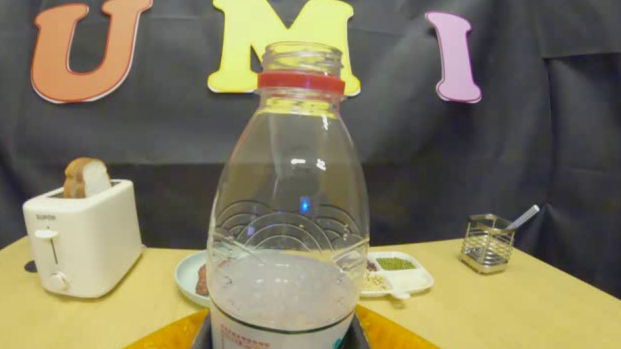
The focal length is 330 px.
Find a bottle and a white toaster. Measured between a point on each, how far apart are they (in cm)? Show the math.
Bottle: pixel (290, 202), depth ≈ 10.1 cm
White toaster: pixel (81, 230), depth ≈ 38.0 cm
Offset in the image plane ≈ 27.0 cm
Depth offset = 38.0 − 10.1 = 27.9 cm
Straight-line distance = √(offset in the image plane² + depth offset²) = √(27.0² + 27.9²) = 38.8 cm
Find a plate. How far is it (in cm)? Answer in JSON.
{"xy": [188, 267], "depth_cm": 51.9}
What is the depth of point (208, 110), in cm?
65.1
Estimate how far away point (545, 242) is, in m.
0.821
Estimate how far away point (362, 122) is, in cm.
70.6
